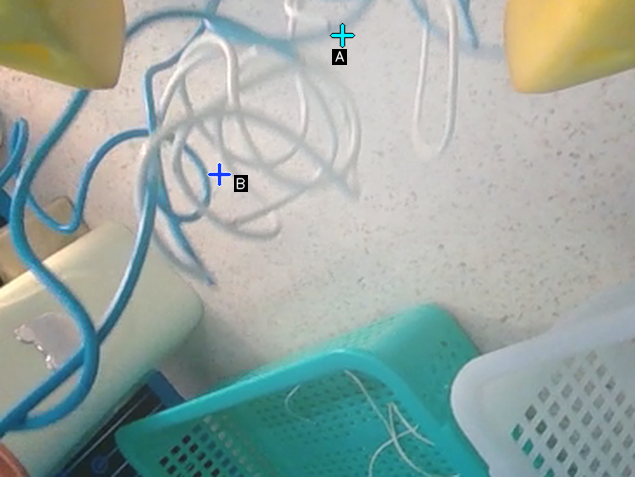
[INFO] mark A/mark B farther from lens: mark B
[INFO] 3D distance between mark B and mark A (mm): 152
